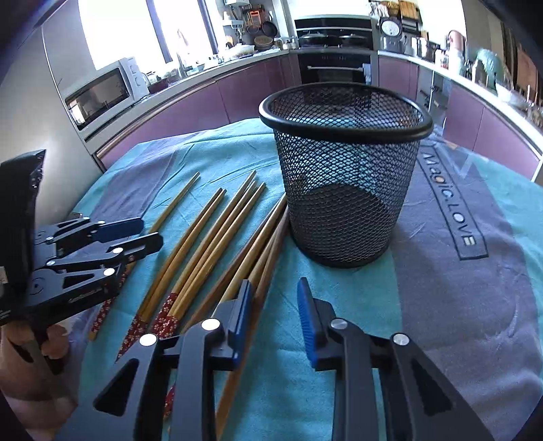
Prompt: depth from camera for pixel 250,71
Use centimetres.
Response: 106 cm.

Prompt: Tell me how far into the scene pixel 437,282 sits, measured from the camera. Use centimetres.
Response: 10 cm.

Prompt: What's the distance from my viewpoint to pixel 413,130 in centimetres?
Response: 6 cm.

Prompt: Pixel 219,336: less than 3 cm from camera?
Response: No.

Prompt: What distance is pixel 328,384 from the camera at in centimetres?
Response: 9 cm.

